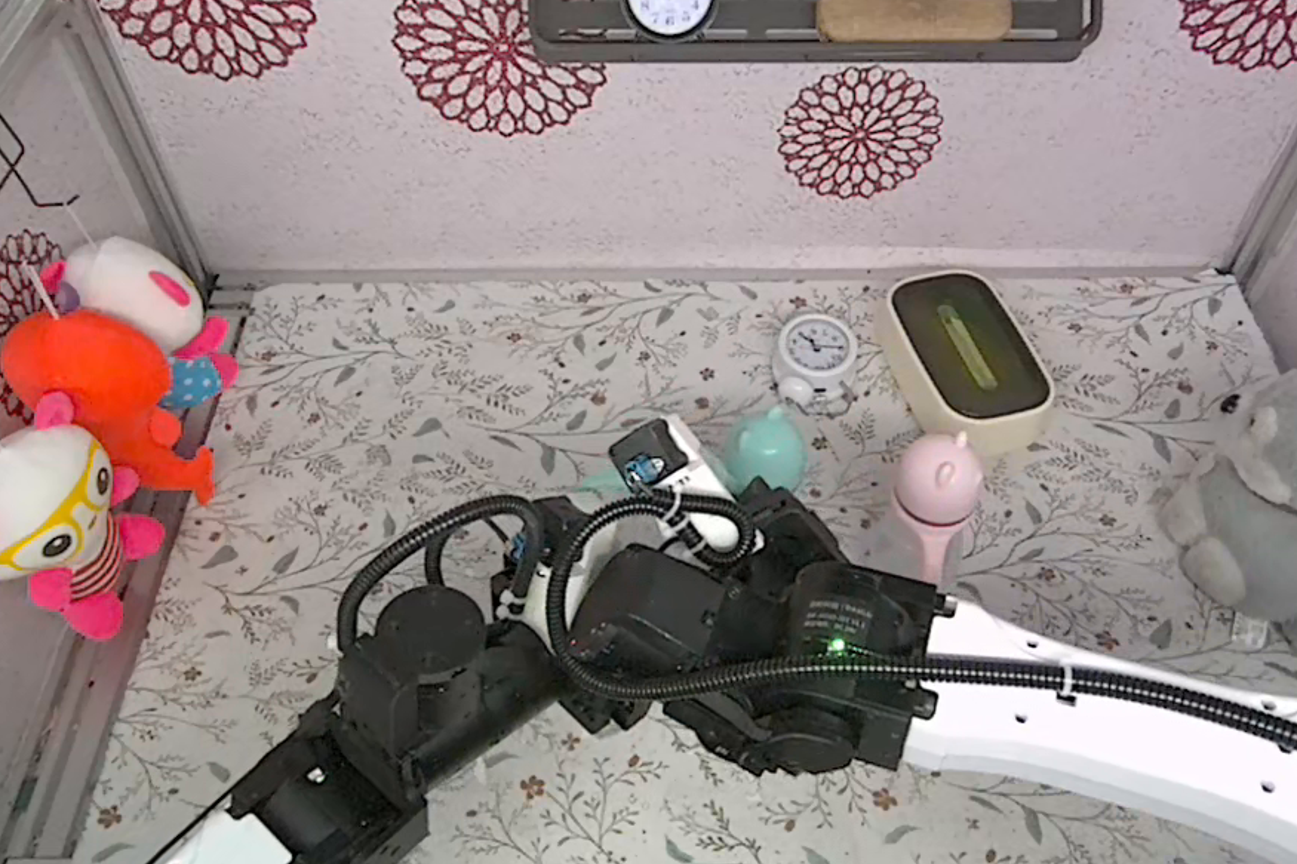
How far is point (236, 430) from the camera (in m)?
1.114
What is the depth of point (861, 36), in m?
0.915
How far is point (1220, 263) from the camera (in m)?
1.281
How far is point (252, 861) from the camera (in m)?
0.537
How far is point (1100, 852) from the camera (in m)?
0.848
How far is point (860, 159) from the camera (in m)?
1.178
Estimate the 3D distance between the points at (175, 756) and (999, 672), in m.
0.715
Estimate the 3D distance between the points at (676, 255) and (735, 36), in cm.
35.4
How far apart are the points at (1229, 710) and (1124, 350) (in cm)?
80.7
